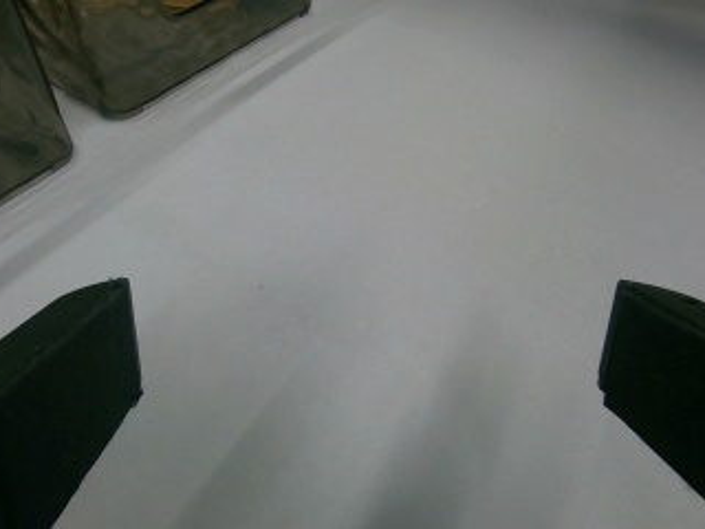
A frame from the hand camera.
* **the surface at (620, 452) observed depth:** 13.7 centimeters
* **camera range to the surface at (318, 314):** 15.3 centimeters
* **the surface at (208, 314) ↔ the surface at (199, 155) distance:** 7.7 centimeters
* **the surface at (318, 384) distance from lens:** 13.8 centimeters
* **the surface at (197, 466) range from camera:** 12.0 centimeters
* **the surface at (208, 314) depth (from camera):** 14.8 centimeters
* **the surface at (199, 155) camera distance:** 19.3 centimeters
